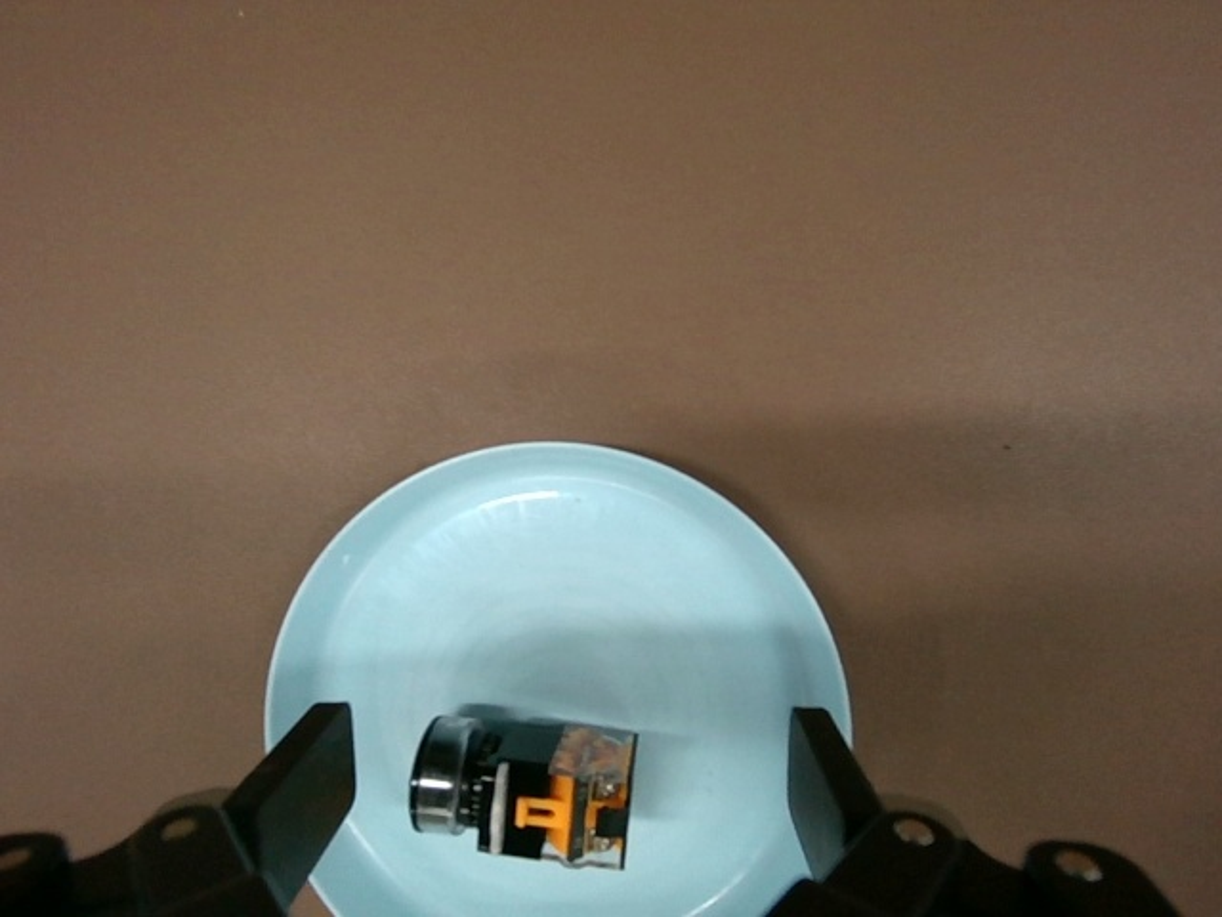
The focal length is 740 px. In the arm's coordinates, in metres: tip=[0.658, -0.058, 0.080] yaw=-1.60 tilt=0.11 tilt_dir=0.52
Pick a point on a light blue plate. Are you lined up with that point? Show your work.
Light blue plate: pixel (558, 581)
Where the gripper would land: (601, 654)
Error right in the picture ≈ -0.014 m
Error up in the picture ≈ 0.025 m
Picture right, in the arm's axes = (cos(yaw), sin(yaw)) = (cos(-1.60), sin(-1.60)) = (-0.029, -1.000)
Picture up, in the arm's axes = (-sin(yaw), cos(yaw)) = (1.000, -0.029)
Move = error right × picture right + error up × picture up = -0.014 × (-0.029, -1.000) + 0.025 × (1.000, -0.029) = (0.025, 0.013) m
Target = tip + move = (0.658, -0.058) + (0.025, 0.013) = (0.683, -0.045) m
Length of the move = √(0.025² + 0.013²) = 0.028 m
Lined up (within 0.02 m)? 0.028 ≥ 0.02, so no
